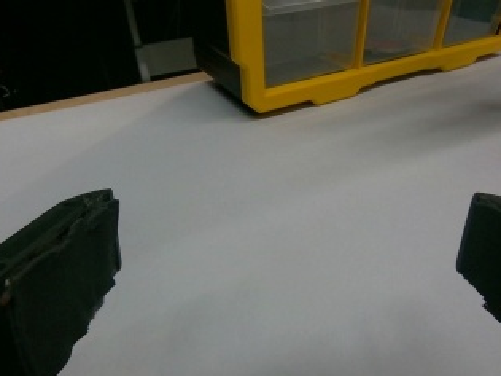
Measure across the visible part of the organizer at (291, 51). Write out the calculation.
Actual size ≈ 36.4 cm
Opposite edges: (196, 55), (485, 55)
Apparent size = 485 - 196 = 289 px
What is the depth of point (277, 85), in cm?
33.6
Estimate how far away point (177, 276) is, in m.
0.18
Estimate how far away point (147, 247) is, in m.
0.20
